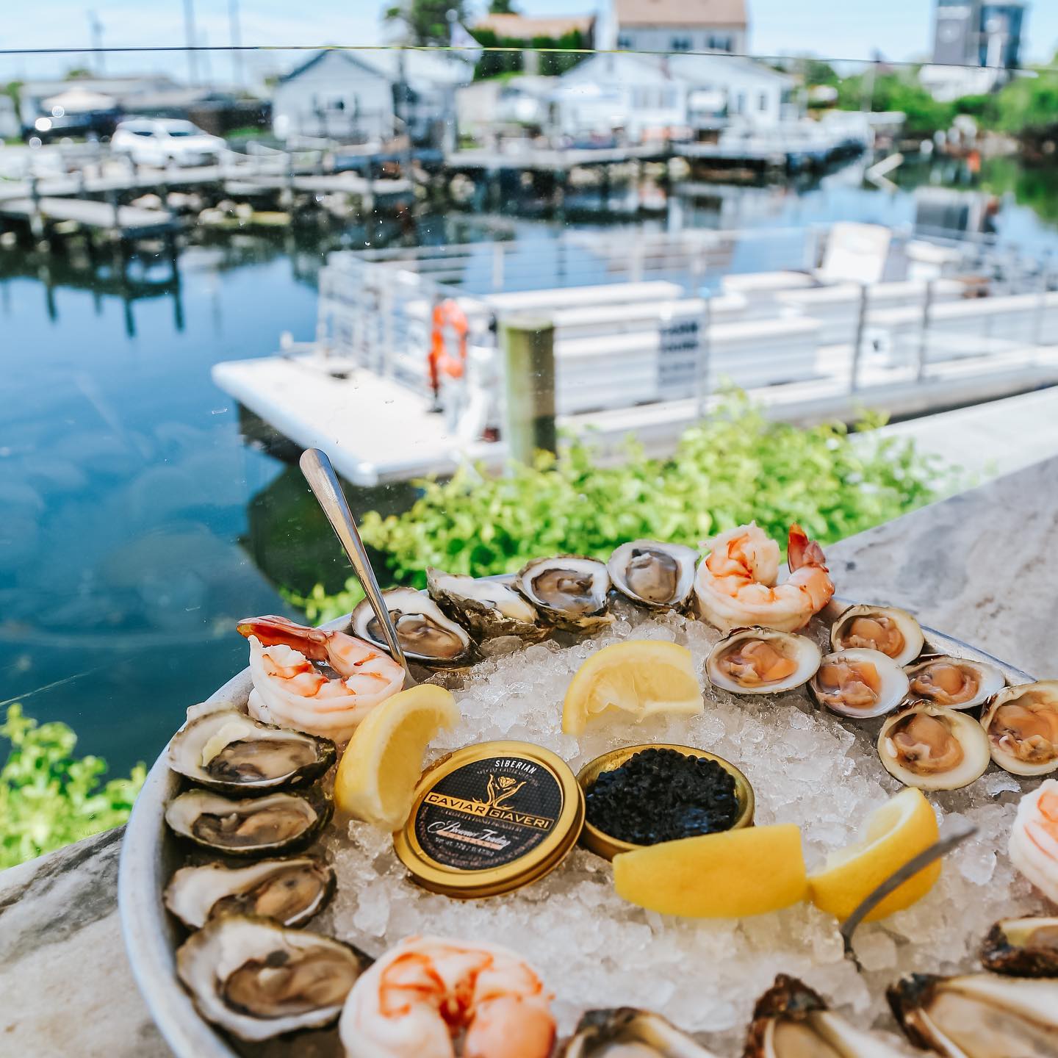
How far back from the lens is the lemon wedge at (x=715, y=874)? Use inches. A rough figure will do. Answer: 22
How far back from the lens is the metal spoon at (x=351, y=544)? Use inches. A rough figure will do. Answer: 27
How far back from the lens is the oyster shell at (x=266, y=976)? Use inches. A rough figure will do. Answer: 21
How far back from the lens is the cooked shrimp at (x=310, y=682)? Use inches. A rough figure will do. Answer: 26
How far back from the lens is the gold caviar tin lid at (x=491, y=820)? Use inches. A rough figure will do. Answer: 24
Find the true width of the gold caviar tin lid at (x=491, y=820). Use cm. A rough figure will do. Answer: 8
